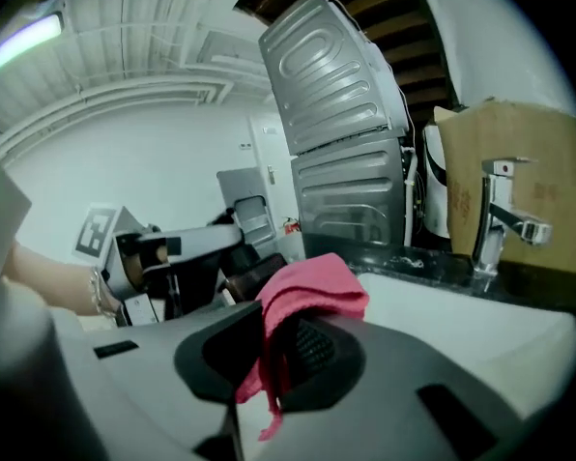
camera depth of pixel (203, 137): 1.59 meters.
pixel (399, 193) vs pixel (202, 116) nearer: Pixel (399, 193).
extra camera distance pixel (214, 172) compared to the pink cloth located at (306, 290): 1.64 meters.
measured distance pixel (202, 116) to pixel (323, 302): 2.49 meters.
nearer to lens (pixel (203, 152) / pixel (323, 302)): Pixel (323, 302).
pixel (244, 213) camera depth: 1.87 meters.
